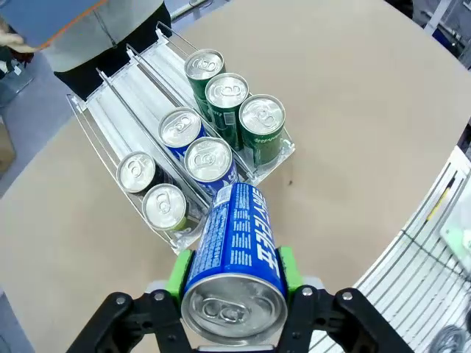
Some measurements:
<question>Please work out how wide the Pepsi can near (x=180, y=126) is. In inches, please. Reply in plain English.</question>
<answer>To fit around the Pepsi can near (x=180, y=126), the fingers should spread 2.0 inches.</answer>
